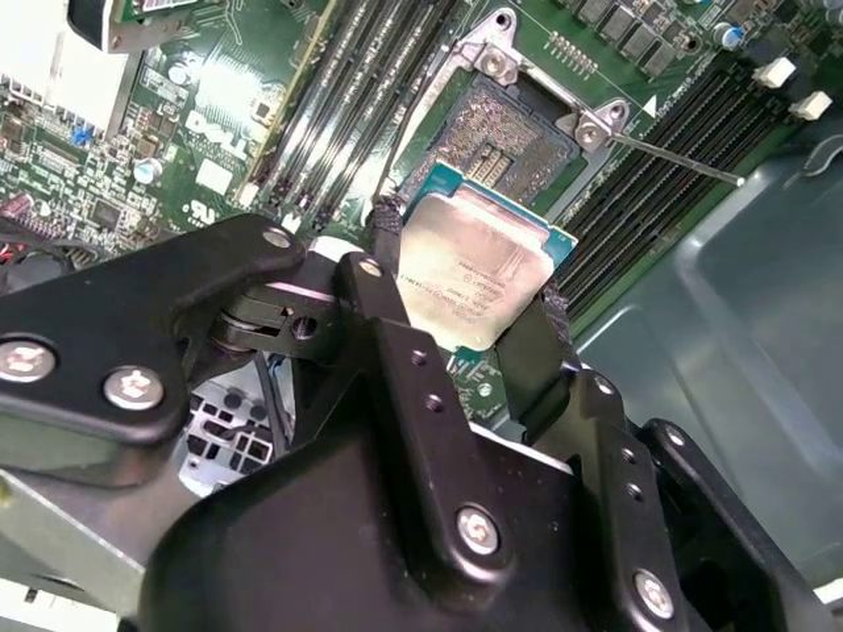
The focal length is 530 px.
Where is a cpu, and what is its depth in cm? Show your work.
Position in the image: (474, 257)
Opposite edges: (401, 228), (528, 303)
Apparent size = sqrt((528 - 401)^2 + (303 - 228)^2) = 147 px
True size ≈ 4.2 cm
Distance from the camera = focal length * true size / apparent size = 530 * 4.2 / 147 = 15.1 cm
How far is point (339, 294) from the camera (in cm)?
10.6
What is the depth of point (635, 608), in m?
0.063
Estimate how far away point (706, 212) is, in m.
0.223
